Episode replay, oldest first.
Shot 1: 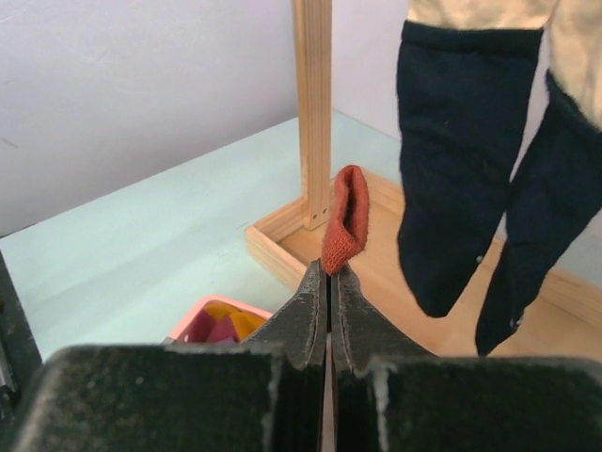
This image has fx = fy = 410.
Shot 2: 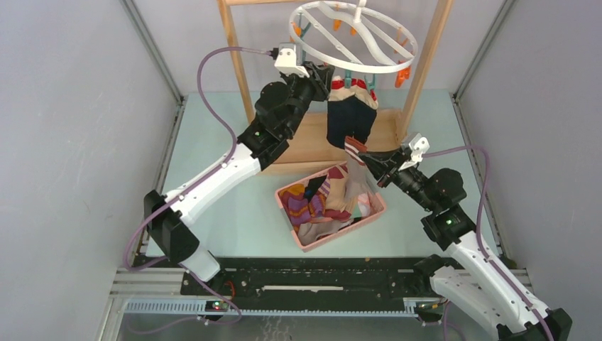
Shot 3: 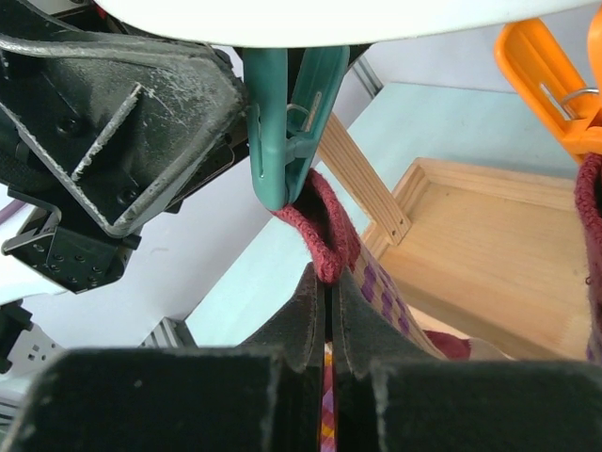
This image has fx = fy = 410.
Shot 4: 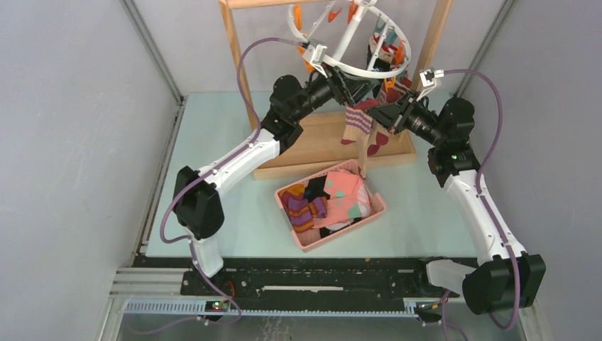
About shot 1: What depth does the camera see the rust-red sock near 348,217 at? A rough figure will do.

The camera's distance to the rust-red sock near 348,217 comes out to 6 in.

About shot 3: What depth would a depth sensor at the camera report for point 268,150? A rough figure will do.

The camera sees point 268,150 at a depth of 5 in.

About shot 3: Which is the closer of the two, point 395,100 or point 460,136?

When point 395,100 and point 460,136 are compared by distance to the camera, the closer is point 460,136.

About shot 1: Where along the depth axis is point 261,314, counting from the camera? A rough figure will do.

Relative to the camera, point 261,314 sits at a depth of 17 in.

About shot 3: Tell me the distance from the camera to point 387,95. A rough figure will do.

Looking through the camera, point 387,95 is about 36 in away.

